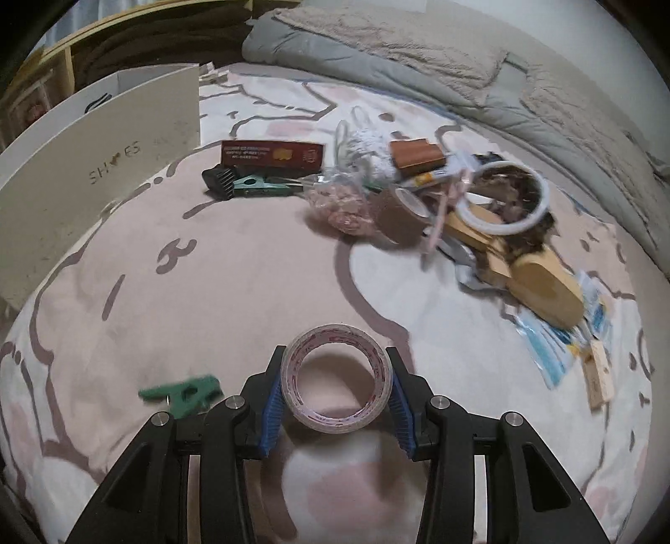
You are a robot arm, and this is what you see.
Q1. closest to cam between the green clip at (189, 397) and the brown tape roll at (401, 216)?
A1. the green clip

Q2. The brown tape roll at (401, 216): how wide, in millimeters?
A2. 41 millimeters

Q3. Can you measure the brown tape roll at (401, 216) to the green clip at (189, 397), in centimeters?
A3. 17 centimeters

